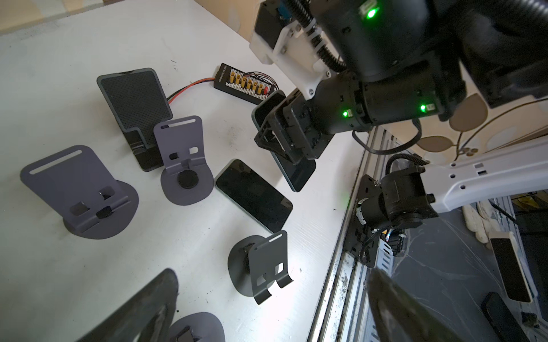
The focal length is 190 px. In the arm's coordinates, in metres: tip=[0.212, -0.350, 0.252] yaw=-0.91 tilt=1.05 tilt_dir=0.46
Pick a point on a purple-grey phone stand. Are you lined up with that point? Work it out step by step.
Purple-grey phone stand: at (180, 145)
Where the gripper would land if lowered straight down: (220, 288)
Offset right in the image ≈ -0.088 m
Offset up in the image ≈ 0.159 m
Image right, in the arm's axes = (cos(yaw), sin(yaw)) = (cos(-0.91), sin(-0.91)) = (0.614, -0.790)
Image up, in the arm's axes = (-sin(yaw), cos(yaw)) = (0.790, 0.614)
Move = offset right × image right + offset up × image up = -0.088 × (0.614, -0.790) + 0.159 × (0.790, 0.614) = (0.072, 0.167) m
Goal = tip + move = (0.212, -0.350) + (0.072, 0.167) = (0.284, -0.183) m
Length of the move = √(0.072² + 0.167²) = 0.182 m
Lined up (within 0.02 m)? 0.182 ≥ 0.02, so no
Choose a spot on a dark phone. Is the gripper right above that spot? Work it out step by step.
Dark phone: at (300, 174)
Where the gripper would land if lowered straight down: (220, 288)
Offset right in the image ≈ 0.099 m
Offset up in the image ≈ 0.155 m
Image right, in the arm's axes = (cos(yaw), sin(yaw)) = (cos(-0.91), sin(-0.91)) = (0.614, -0.790)
Image up, in the arm's axes = (-sin(yaw), cos(yaw)) = (0.790, 0.614)
Move = offset right × image right + offset up × image up = 0.099 × (0.614, -0.790) + 0.155 × (0.790, 0.614) = (0.183, 0.017) m
Goal = tip + move = (0.212, -0.350) + (0.183, 0.017) = (0.395, -0.333) m
Length of the move = √(0.183² + 0.017²) = 0.184 m
Lined up (within 0.02 m)? 0.184 ≥ 0.02, so no
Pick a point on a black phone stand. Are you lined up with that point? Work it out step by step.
Black phone stand: at (134, 100)
Where the gripper would land if lowered straight down: (220, 288)
Offset right in the image ≈ -0.154 m
Offset up in the image ≈ 0.202 m
Image right, in the arm's axes = (cos(yaw), sin(yaw)) = (cos(-0.91), sin(-0.91)) = (0.614, -0.790)
Image up, in the arm's axes = (-sin(yaw), cos(yaw)) = (0.790, 0.614)
Move = offset right × image right + offset up × image up = -0.154 × (0.614, -0.790) + 0.202 × (0.790, 0.614) = (0.065, 0.246) m
Goal = tip + move = (0.212, -0.350) + (0.065, 0.246) = (0.277, -0.104) m
Length of the move = √(0.065² + 0.246²) = 0.254 m
Lined up (within 0.02 m)? 0.254 ≥ 0.02, so no
